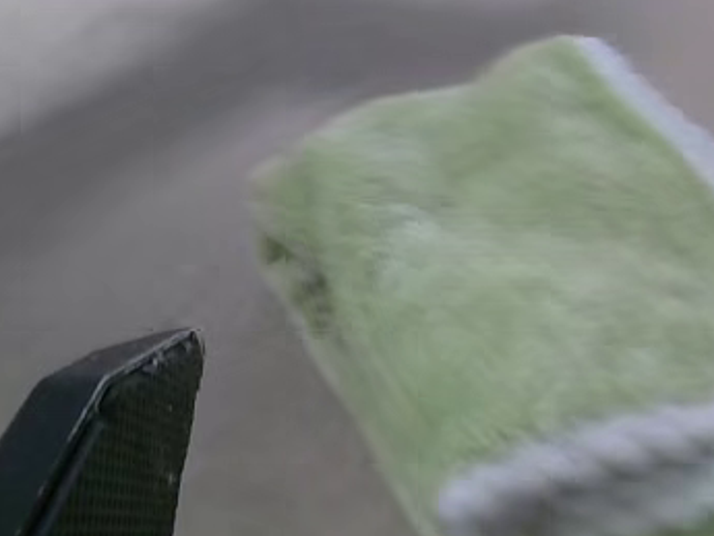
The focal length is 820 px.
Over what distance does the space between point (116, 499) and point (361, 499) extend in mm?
113

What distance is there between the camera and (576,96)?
0.699ft

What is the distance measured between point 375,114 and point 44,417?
16.2cm

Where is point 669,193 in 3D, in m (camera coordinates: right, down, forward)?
(0.071, -0.017, 0.183)

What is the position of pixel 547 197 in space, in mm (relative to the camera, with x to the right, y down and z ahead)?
(45, -17, 192)

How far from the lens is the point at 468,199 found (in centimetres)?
19.6

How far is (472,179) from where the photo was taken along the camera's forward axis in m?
0.202

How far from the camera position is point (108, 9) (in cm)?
35.7

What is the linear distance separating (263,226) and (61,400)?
0.157 meters

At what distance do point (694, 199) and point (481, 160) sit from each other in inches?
2.07

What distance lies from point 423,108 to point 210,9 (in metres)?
0.157

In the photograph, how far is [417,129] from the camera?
214 mm

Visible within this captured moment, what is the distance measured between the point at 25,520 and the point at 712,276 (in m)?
0.142

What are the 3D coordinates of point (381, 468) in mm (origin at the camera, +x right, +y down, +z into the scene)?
(6, 45, 183)

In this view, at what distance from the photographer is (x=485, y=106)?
0.217 m

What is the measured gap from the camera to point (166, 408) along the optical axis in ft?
0.293

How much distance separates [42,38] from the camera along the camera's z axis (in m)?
0.353

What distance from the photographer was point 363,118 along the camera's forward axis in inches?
8.67
